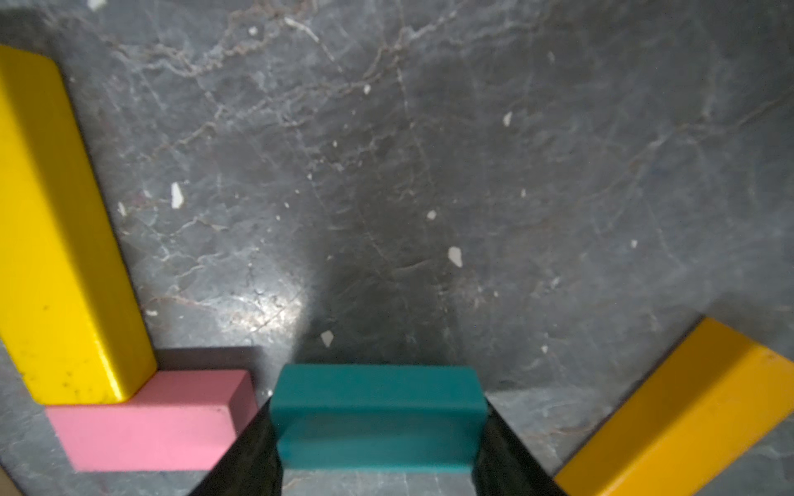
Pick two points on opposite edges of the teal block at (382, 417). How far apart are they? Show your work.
True size ≈ 6.2 cm
Opposite edges: (270, 416), (485, 419)
Size in pixels = sqrt((485 - 270)^2 + (419 - 416)^2) = 215 px
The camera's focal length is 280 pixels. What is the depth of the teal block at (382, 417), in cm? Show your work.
Depth = focal length * true size / size in pixels = 280 * 6.2 / 215 = 8.1 cm
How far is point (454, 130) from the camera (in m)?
0.075
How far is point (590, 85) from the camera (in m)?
0.072
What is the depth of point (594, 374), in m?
0.100
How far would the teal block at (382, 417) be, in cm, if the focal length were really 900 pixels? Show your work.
Depth = focal length * true size / size in pixels = 900 * 6.2 / 215 = 26.0 cm
